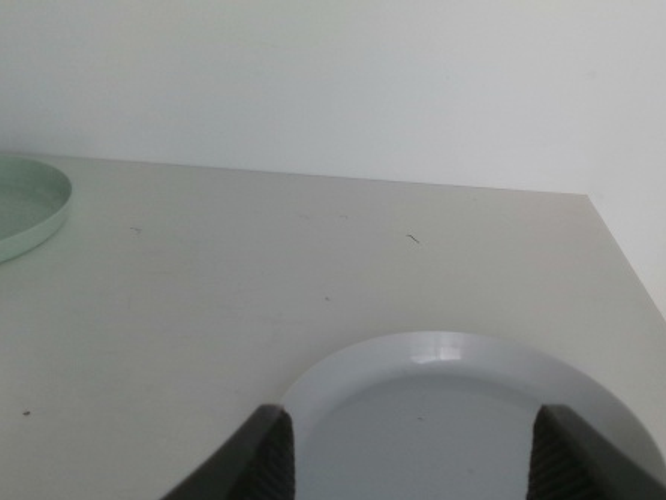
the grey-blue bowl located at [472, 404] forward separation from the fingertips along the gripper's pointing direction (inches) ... 9
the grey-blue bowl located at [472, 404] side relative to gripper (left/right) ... right
